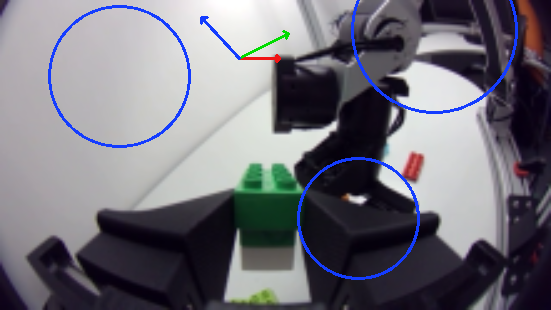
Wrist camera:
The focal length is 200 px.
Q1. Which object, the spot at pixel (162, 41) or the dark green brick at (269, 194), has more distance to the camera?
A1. The spot at pixel (162, 41).

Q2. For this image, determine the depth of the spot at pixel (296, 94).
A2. 15.1 cm.

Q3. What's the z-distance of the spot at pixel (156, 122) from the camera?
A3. 59.8 cm.

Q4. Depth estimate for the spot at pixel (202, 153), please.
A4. 66.0 cm.

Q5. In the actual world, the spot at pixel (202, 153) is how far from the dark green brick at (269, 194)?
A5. 61.6 cm.

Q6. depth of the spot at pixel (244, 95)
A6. 88.1 cm.

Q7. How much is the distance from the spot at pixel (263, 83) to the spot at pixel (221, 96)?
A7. 25.9 cm.

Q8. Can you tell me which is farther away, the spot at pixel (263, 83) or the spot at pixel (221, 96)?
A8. The spot at pixel (263, 83).

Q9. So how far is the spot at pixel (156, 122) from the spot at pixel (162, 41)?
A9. 29.4 cm.

